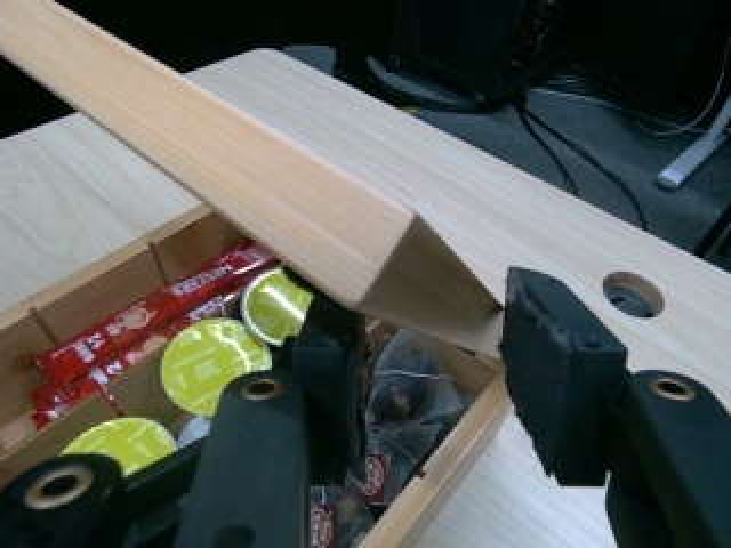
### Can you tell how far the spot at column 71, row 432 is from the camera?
The spot at column 71, row 432 lies at roughly 9.4 inches from the camera.

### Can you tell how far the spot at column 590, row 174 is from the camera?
The spot at column 590, row 174 lies at roughly 61.7 inches from the camera.

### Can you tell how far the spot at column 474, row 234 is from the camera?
The spot at column 474, row 234 lies at roughly 17.1 inches from the camera.

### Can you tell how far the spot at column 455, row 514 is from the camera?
The spot at column 455, row 514 lies at roughly 10.9 inches from the camera.

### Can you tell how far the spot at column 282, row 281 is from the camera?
The spot at column 282, row 281 lies at roughly 11.4 inches from the camera.

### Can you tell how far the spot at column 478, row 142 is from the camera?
The spot at column 478, row 142 lies at roughly 65.6 inches from the camera.

